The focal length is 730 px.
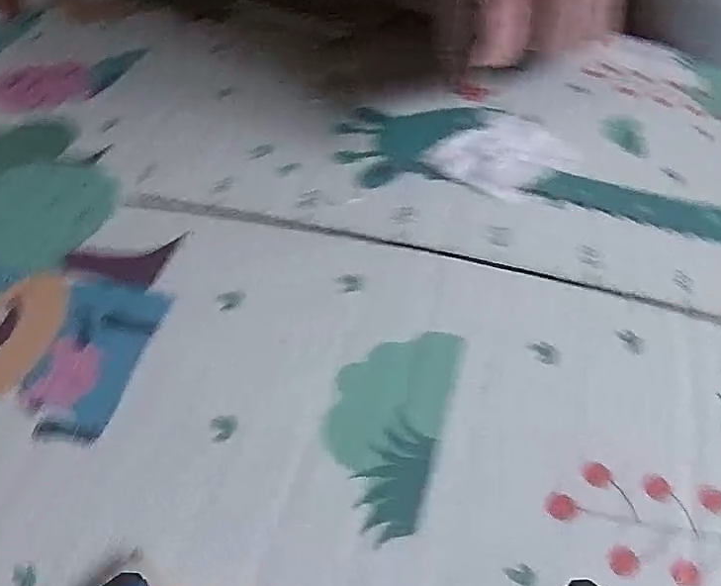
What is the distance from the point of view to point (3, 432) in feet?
1.825

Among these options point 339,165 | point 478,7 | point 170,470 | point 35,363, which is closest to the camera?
point 170,470

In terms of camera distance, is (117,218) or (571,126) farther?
(571,126)

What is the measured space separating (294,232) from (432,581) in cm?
38.8

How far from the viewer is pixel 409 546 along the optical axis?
49.7cm

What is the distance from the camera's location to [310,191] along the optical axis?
0.791 meters

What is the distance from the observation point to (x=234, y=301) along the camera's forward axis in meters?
0.668

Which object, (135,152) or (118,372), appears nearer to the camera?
(118,372)

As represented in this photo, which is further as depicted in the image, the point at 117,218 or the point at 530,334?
the point at 117,218

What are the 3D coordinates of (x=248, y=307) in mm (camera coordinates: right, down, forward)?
(-101, 12, 663)

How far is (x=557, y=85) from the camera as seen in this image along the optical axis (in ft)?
3.285

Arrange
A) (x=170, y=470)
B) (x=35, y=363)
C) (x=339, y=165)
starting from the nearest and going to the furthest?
(x=170, y=470) < (x=35, y=363) < (x=339, y=165)

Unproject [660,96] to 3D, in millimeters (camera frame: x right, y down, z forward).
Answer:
(442, -306, 1009)

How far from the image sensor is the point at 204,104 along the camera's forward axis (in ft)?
3.062

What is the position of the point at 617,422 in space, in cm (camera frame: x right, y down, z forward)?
(21.6, 10.3, 58.1)

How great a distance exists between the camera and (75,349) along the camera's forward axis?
623mm

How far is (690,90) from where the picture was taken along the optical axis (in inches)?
40.73

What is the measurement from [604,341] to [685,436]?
11.8cm

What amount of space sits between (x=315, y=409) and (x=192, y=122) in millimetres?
478

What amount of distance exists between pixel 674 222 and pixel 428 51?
0.454 m

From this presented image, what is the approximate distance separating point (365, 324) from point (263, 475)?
0.177 metres

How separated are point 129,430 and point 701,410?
1.605 ft

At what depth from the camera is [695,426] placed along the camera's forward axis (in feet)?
1.901
